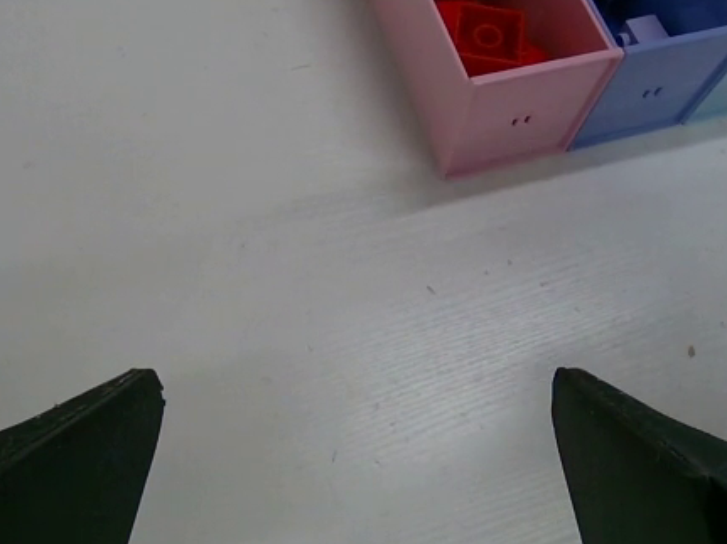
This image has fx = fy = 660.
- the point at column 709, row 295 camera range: 13.0 in.
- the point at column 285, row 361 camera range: 11.9 in.
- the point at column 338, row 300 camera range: 12.4 in.
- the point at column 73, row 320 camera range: 11.9 in.
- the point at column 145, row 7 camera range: 15.1 in.
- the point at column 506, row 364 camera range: 12.1 in.
